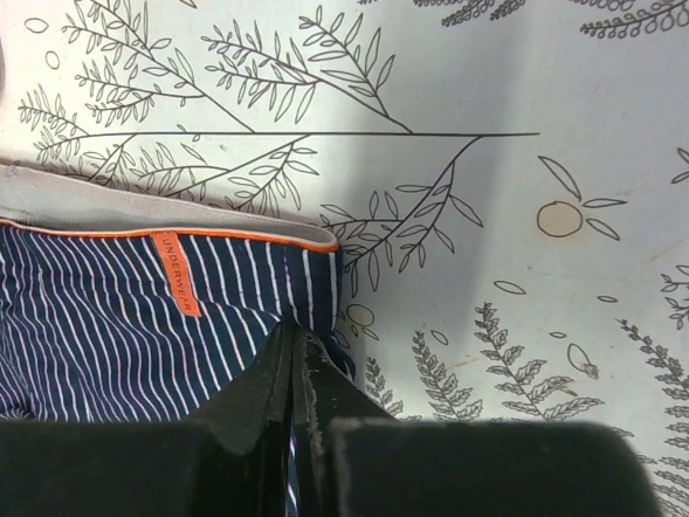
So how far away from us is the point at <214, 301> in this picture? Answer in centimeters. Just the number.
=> 15.8
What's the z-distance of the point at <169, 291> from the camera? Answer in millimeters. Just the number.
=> 165
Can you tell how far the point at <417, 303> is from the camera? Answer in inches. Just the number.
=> 5.2
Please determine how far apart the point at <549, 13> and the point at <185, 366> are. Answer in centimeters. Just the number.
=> 14.9
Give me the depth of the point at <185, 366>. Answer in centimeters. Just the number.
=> 17.7
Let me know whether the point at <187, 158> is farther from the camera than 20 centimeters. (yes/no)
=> No
